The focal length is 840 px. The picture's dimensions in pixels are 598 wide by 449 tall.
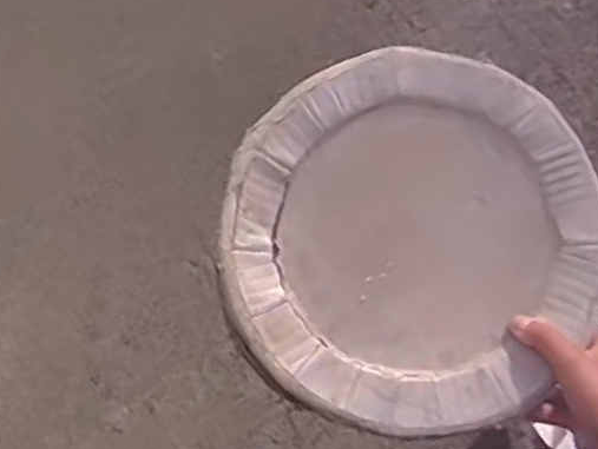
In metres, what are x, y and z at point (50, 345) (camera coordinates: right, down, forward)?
(-0.410, 0.200, 1.367)

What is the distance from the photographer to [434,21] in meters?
1.513

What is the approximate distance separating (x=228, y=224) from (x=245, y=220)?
1.4 centimetres

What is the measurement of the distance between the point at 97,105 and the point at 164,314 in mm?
393

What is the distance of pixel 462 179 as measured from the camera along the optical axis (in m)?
0.669

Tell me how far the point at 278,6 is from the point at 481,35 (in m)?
0.370

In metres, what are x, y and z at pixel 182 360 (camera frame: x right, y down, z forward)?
(-0.189, 0.219, 1.348)

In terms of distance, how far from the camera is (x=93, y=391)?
1340 millimetres

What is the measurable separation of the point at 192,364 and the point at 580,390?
833 millimetres

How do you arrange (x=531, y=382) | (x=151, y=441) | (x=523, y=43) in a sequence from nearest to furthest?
(x=531, y=382) → (x=151, y=441) → (x=523, y=43)

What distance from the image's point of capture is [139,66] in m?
1.536

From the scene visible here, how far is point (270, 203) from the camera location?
650 mm

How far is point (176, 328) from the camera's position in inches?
53.51

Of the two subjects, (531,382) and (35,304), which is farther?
(35,304)

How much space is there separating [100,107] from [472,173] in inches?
37.08

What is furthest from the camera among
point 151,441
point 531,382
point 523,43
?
point 523,43

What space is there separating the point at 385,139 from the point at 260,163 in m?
0.102

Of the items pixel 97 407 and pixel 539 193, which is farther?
pixel 97 407

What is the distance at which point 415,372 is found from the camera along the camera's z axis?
0.636 meters

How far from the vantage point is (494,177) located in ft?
2.190

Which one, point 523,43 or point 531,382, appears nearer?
point 531,382

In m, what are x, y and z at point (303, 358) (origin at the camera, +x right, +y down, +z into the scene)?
(0.003, 0.100, 0.624)

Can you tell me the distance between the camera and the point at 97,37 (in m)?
1.544
